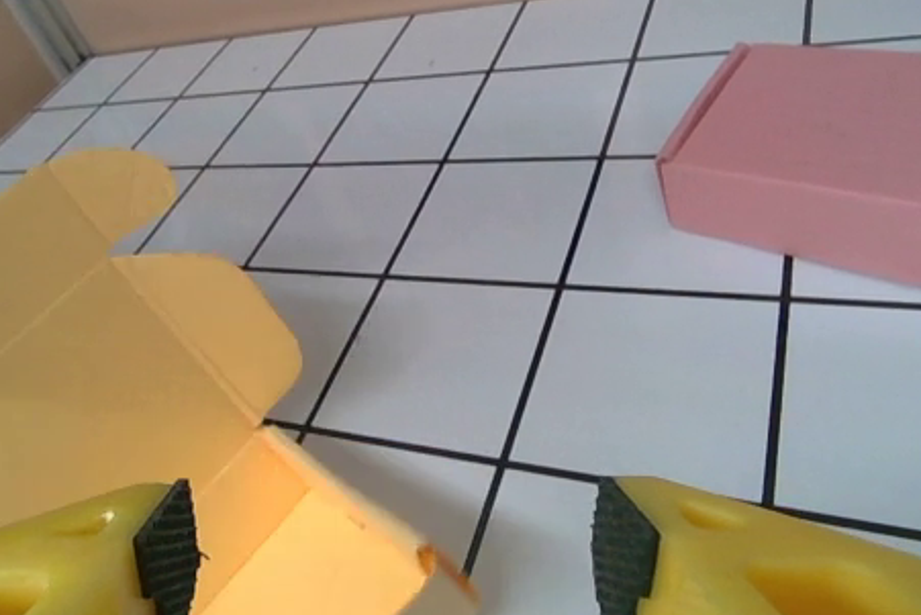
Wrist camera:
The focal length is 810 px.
### If a pan meant to centre the pink box @ column 877, row 164 went the right way but far too far, which edge of the view would the pink box @ column 877, row 164 drift toward, left or right?
left

### If this photo were rotated 180 degrees, would the paper box @ column 33, row 370 end up right of centre?
yes

